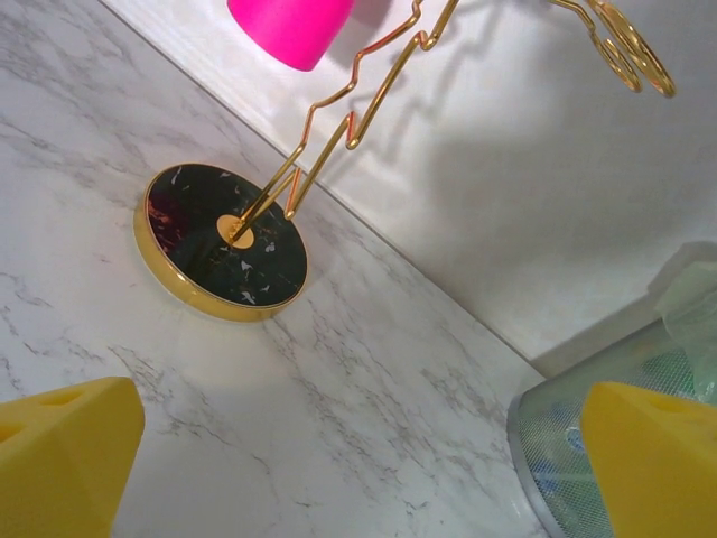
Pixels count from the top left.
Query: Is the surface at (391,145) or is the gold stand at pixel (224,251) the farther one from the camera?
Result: the surface at (391,145)
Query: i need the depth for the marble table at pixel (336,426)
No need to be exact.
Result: 14 inches
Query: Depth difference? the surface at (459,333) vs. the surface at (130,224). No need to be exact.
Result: 10 inches
